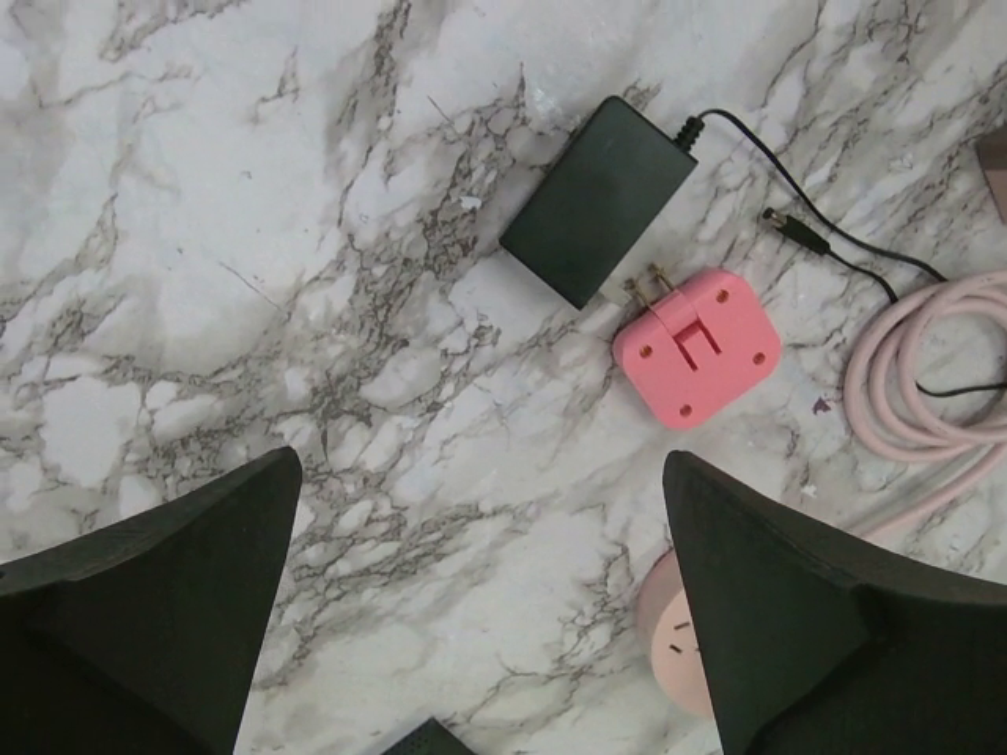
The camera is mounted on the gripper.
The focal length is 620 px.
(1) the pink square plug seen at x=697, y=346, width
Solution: 6.4 cm
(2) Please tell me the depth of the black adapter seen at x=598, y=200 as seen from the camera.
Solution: 23.8 cm
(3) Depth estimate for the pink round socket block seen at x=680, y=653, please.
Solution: 30.6 cm
